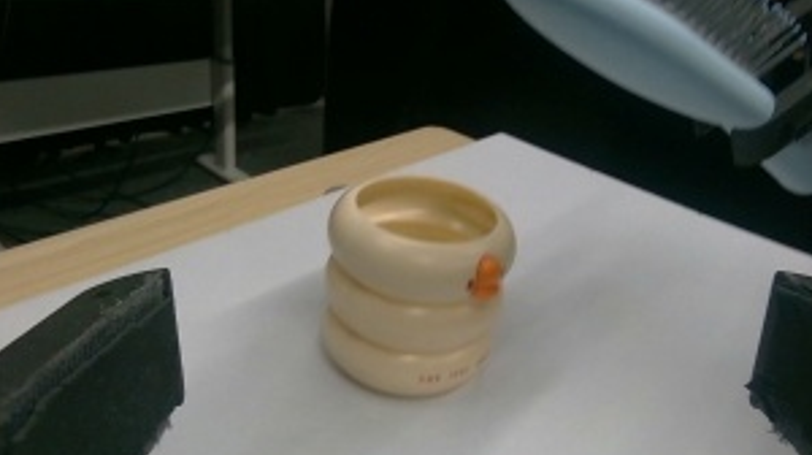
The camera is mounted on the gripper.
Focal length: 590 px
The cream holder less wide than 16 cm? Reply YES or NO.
YES.
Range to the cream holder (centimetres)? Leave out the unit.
28.1
